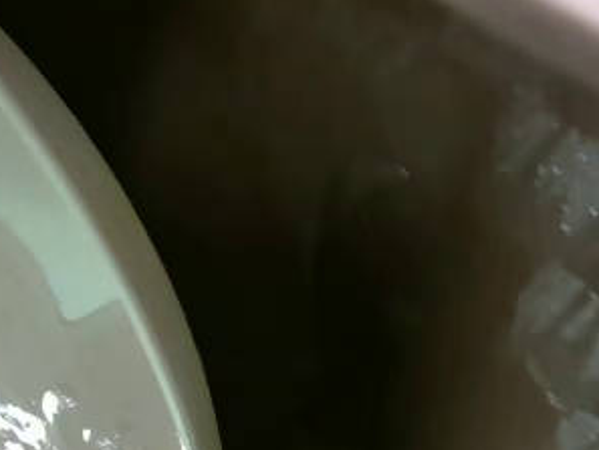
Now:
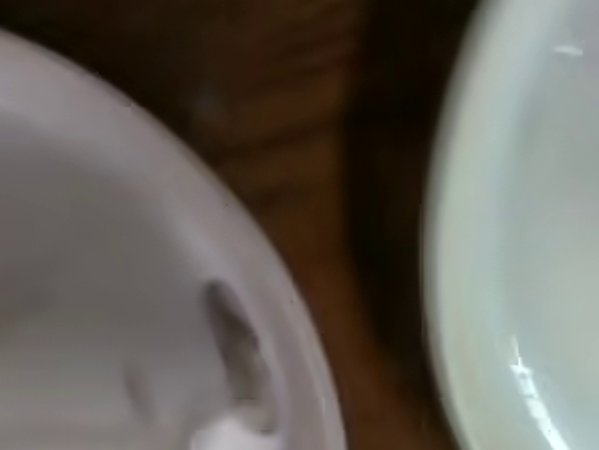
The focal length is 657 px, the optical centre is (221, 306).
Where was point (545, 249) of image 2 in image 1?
out of view
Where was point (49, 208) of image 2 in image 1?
out of view
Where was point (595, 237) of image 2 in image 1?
out of view
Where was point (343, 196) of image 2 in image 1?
out of view
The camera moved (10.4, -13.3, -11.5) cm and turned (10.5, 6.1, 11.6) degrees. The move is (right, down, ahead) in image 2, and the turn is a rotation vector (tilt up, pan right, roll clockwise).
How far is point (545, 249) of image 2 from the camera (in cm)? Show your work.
Same point in image 1: out of view, so can't triangulate
Depth by eye ≈ 11.9 cm
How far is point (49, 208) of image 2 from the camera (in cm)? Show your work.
Same point in image 1: out of view, so can't triangulate
Depth by eye ≈ 14.1 cm
